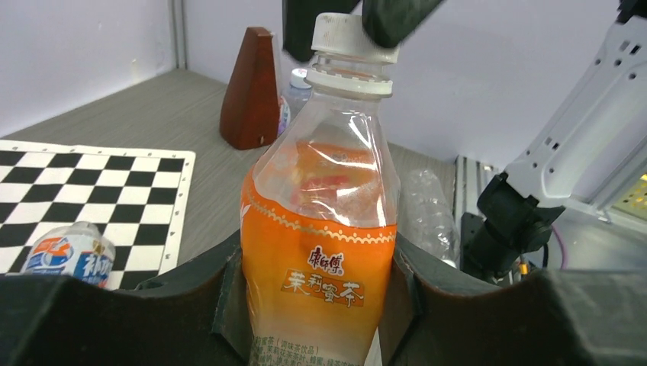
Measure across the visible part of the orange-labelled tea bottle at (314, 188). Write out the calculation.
Physical size ≈ 5.1 cm
Edge pixels: (243, 188), (398, 190)
Size in the image = √((398 − 243)² + (190 − 188)²) = 155 px
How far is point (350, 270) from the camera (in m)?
0.091
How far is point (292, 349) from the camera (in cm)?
9.3
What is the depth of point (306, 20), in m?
0.145
